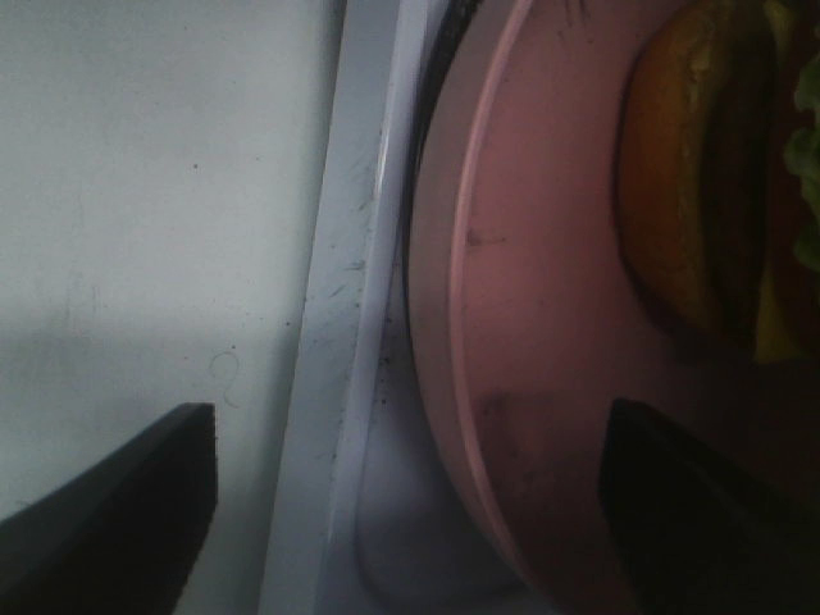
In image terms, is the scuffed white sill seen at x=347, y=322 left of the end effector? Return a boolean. true
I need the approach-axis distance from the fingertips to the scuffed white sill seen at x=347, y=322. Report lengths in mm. 47
